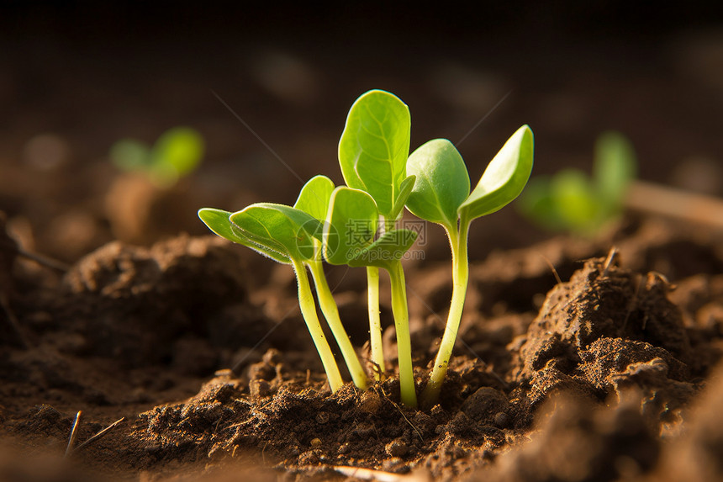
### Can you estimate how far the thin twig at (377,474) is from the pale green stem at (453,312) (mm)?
~33 millimeters

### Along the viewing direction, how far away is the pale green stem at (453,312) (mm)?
~128 millimeters

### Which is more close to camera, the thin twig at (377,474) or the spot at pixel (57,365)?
the thin twig at (377,474)

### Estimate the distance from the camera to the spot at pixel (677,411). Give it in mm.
~114 millimeters

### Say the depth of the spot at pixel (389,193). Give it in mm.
~125 millimeters

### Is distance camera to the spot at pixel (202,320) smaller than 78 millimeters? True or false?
false

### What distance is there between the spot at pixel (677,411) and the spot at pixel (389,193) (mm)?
~60 millimeters

